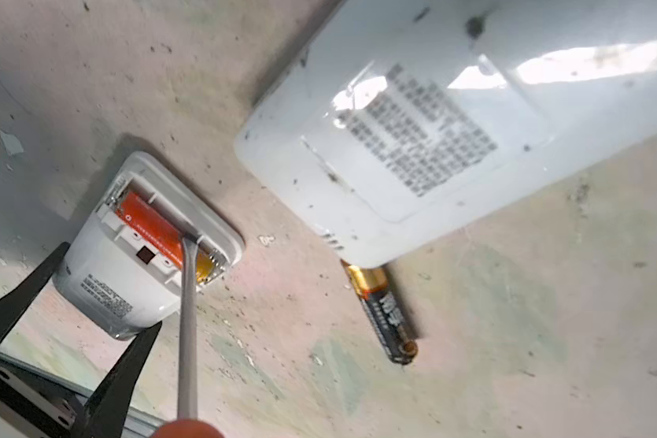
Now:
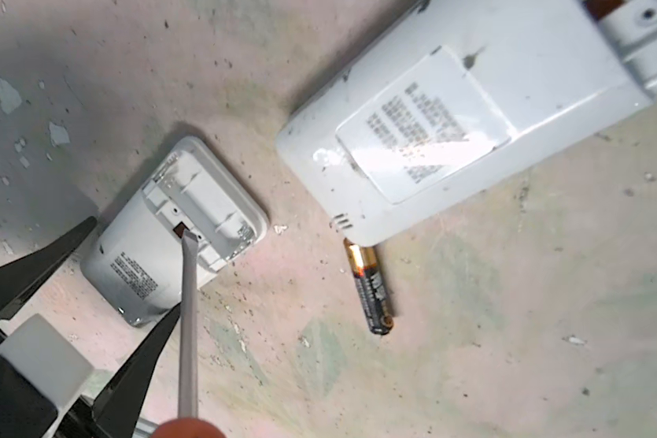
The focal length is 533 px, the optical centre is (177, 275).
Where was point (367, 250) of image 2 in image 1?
[370, 271]
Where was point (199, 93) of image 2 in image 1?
[142, 87]
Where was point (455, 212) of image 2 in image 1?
[483, 218]
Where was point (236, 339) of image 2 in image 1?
[242, 354]
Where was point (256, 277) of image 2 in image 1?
[250, 292]
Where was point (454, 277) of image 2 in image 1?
[491, 297]
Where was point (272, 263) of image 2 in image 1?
[265, 277]
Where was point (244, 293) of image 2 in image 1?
[240, 308]
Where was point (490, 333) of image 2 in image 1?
[546, 362]
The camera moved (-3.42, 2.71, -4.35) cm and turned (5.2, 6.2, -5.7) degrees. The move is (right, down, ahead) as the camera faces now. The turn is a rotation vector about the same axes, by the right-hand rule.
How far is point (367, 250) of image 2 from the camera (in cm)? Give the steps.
In image 1: (370, 271)
Lens distortion: small
Corrected for the turn = (370, 271) rotated by (-5.2, -6.2, 5.7) degrees = (305, 335)
Parallax in y = 335 - 250 = 85 px
Pixels from centre = 335 - 275 = 60 px
Depth = (focal length × move down - pixels from centre × move ahead) / parallax = (533 × 2.71 - 60 × (-4.35)) / 85 = (1444.43 - (-261)) / 85 = 1705.43 / 85 = 20.1 cm
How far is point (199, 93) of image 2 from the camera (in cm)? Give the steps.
In image 1: (142, 87)
Lens distortion: small, but non-square pixels can throw off triangulation
Depth ≈ 21.9 cm
